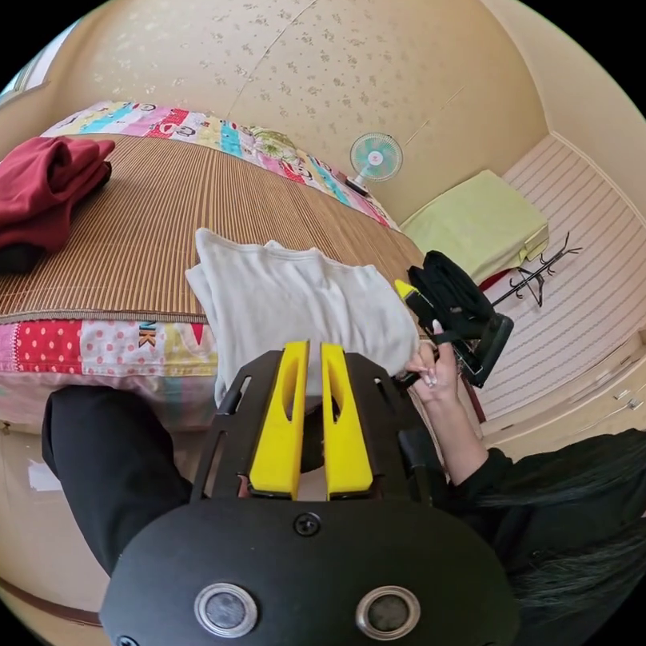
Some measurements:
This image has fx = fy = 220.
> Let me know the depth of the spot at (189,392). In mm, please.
310
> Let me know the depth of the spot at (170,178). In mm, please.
462
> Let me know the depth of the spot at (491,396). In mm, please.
1987
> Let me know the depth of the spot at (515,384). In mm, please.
1800
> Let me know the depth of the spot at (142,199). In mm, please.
368
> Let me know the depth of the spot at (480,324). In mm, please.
780
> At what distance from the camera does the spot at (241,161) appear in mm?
772
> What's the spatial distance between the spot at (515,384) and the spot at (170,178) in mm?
2949
